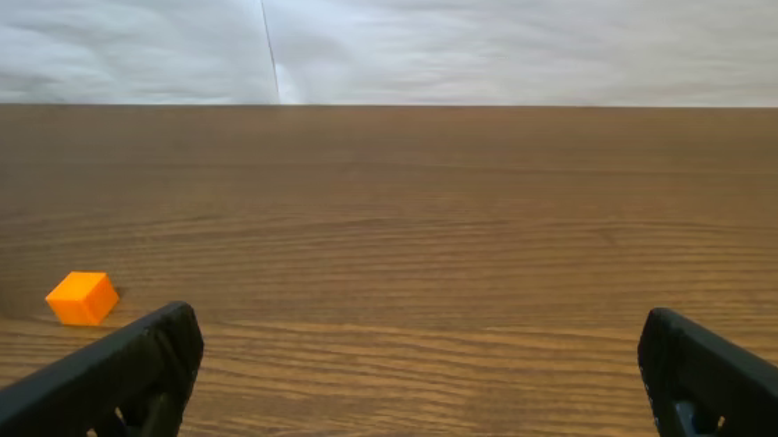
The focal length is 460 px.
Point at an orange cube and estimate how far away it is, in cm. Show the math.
Position in the image: (81, 299)
Endpoints: (82, 272), (82, 324)
Apparent span = 324 - 272 = 52 px
Physical span ≈ 3.7 cm
Distance = focal length × physical span / apparent span = 460 × 3.7 / 52 = 32.7 cm
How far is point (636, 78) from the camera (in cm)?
60.4
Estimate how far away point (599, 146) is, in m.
0.531
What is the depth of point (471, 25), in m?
0.575
